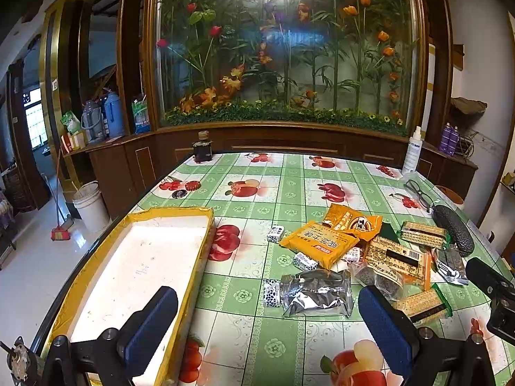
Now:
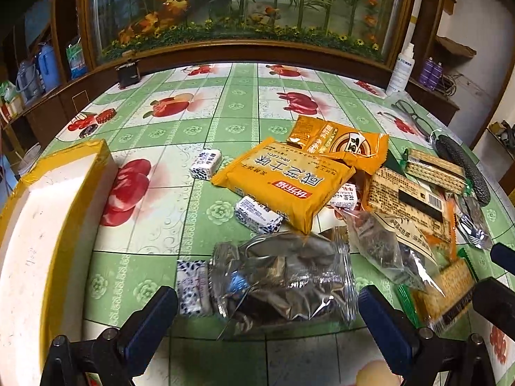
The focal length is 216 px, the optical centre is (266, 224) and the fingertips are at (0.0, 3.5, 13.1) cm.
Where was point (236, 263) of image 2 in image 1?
[294, 282]
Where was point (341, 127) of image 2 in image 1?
[355, 213]
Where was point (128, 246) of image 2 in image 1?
[230, 272]
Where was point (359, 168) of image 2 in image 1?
[361, 238]
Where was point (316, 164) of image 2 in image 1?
[337, 236]
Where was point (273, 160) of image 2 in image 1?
[314, 234]
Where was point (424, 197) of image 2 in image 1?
[406, 253]
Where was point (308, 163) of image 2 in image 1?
[332, 236]
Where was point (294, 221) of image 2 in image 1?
[323, 264]
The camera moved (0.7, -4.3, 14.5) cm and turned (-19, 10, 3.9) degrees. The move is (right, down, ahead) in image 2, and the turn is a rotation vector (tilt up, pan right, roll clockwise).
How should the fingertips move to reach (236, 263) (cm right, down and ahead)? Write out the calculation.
Same point in image 1: (294, 282)
Lens distortion: small
Without the rotation = (294, 282) rotated by (19, -10, -3.9) degrees = (257, 208)
Parallax in y = 208 - 263 = -55 px
Pixels from centre = 208 - 224 = -16 px
Depth = (focal length · move down - pixels from centre · move ahead) / parallax = (216 · (-4.3) - (-16) · 14.5) / (-55) = (-928.8 - (-232)) / (-55) = -696.8 / (-55) = 12.7 cm
Right of the camera = (x - centre x) · depth / focal length = (236 - 266) · 12.7 / 216 = -1.8 cm
Down from the camera = (y - centre y) · depth / focal length = (263 - 224) · 12.7 / 216 = 2.3 cm
From the fingertips = (right, down, depth) - fingertips = (-1.8, 2.3, 12.7) - (0.0, 3.5, 13.1) = (-1.8, -1.2, -0.4) cm
Between the fingers? maybe
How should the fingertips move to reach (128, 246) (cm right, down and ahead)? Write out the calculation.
Same point in image 1: (230, 272)
Lens distortion: too large to triangulate
Estimated depth ≈ 14.4 cm
Right of the camera ≈ -10.9 cm
Down from the camera ≈ 1.7 cm
From the fingertips = (right, down, depth) - fingertips = (-10.9, 1.7, 14.4) - (0.0, 3.5, 13.1) = (-10.9, -1.8, 1.3) cm
Between the fingers? no
